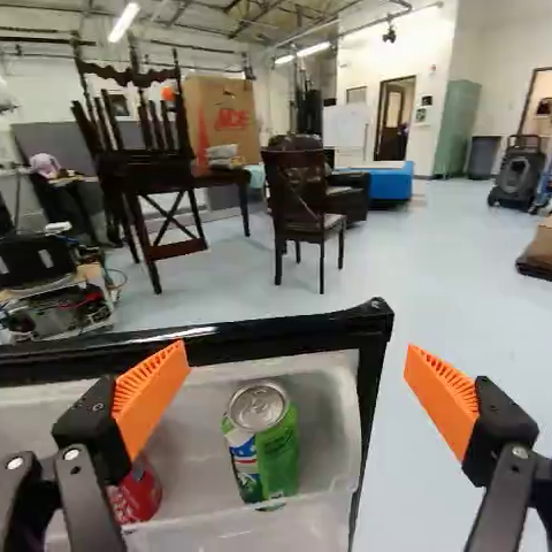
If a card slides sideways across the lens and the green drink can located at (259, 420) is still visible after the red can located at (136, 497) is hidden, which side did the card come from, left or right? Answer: left
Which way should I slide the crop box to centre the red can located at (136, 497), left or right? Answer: left
